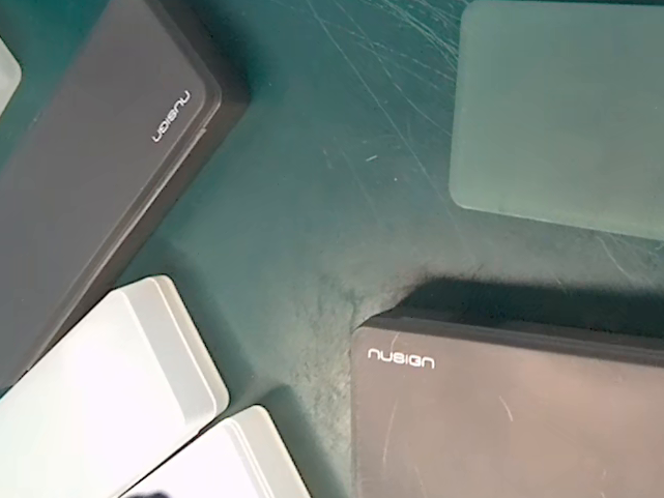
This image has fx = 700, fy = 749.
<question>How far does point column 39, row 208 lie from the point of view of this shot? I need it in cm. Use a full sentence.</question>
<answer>In this image, the depth of point column 39, row 208 is roughly 35.8 centimeters.</answer>
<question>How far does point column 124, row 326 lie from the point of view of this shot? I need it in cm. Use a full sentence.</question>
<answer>In this image, the depth of point column 124, row 326 is roughly 34.0 centimeters.</answer>
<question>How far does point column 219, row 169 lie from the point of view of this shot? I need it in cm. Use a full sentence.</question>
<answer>In this image, the depth of point column 219, row 169 is roughly 32.9 centimeters.</answer>
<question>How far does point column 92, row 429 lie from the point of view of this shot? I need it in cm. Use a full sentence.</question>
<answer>In this image, the depth of point column 92, row 429 is roughly 35.7 centimeters.</answer>
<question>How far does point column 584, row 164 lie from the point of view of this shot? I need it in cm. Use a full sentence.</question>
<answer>In this image, the depth of point column 584, row 164 is roughly 21.2 centimeters.</answer>
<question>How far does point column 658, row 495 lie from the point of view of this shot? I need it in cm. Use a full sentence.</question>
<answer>In this image, the depth of point column 658, row 495 is roughly 21.5 centimeters.</answer>
